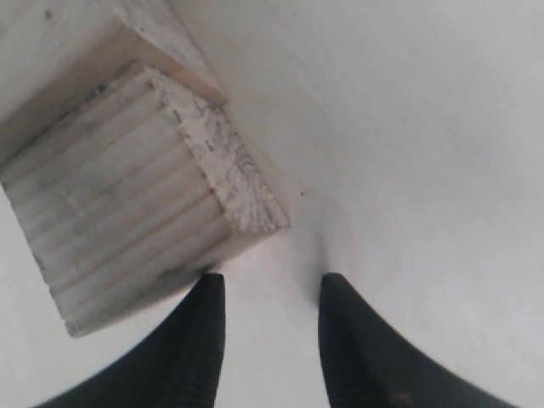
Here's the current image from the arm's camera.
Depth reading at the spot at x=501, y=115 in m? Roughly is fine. That's 0.12 metres.
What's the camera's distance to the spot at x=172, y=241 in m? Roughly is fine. Estimated at 0.09 metres.
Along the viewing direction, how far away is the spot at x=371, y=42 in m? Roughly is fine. About 0.13 metres from the camera.
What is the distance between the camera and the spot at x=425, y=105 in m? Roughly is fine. Somewhere near 0.13 metres.
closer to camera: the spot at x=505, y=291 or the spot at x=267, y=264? The spot at x=505, y=291 is the nearer one.
